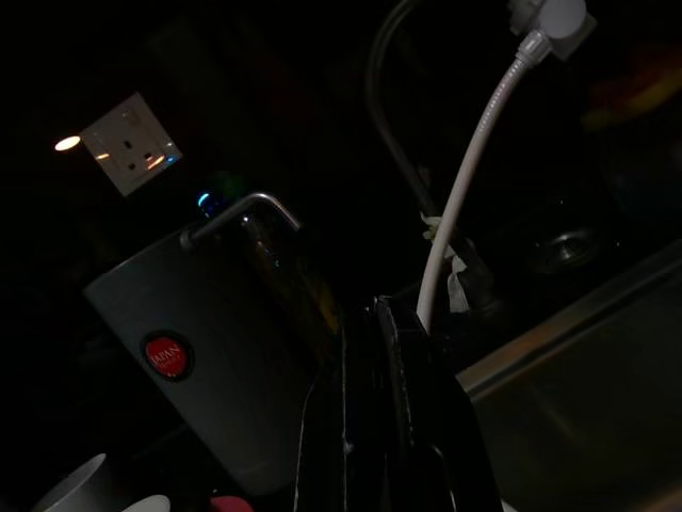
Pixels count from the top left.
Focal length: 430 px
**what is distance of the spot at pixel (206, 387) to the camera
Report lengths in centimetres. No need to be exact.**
The spot at pixel (206, 387) sits about 36 cm away.

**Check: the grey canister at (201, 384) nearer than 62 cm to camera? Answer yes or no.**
yes

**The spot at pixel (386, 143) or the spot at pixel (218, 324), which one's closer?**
Closer: the spot at pixel (218, 324)

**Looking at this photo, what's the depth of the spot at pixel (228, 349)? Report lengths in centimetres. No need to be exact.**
It's roughly 37 cm from the lens.

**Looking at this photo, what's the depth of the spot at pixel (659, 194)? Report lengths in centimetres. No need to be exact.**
That's 42 cm.

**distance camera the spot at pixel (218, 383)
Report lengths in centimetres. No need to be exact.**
About 36 cm from the camera.

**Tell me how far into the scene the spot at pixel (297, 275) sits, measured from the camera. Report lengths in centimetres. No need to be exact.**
Close to 43 cm.

